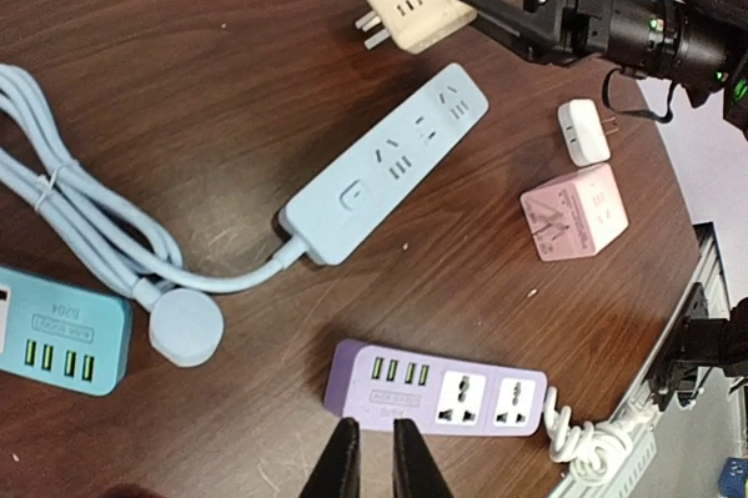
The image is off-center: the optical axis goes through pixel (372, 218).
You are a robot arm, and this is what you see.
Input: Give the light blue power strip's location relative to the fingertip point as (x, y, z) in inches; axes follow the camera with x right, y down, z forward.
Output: (-6.4, -0.1, 2.2)
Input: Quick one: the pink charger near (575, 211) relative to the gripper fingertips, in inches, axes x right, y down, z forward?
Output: (5.9, -2.3, 7.7)
